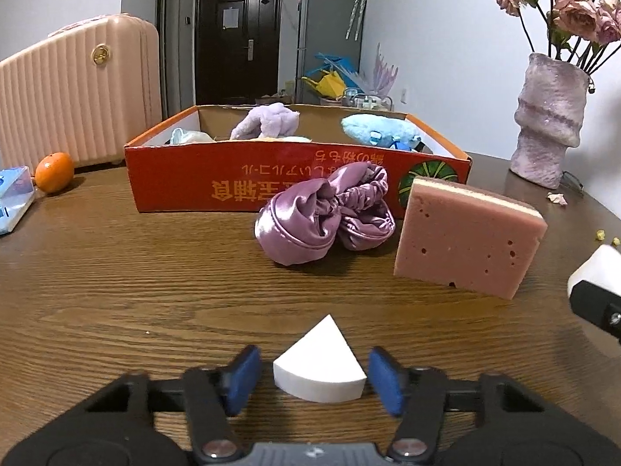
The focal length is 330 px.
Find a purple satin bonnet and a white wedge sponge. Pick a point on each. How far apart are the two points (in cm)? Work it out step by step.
Purple satin bonnet: pixel (325, 215), depth ≈ 22.6 cm
White wedge sponge: pixel (320, 369), depth ≈ 14.5 cm
Gap across the image ≈ 8.5 cm
Depth gap = 22.6 − 14.5 = 8.1 cm
Total distance = √(gap across the image² + depth gap²) = √(8.5² + 8.1²) = 11.7 cm
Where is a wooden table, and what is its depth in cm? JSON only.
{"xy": [100, 287], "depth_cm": 20.6}
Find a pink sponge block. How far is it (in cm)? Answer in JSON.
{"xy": [466, 239], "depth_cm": 20.5}
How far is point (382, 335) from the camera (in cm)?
19.2
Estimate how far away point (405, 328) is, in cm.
19.7
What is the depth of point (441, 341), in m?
0.189
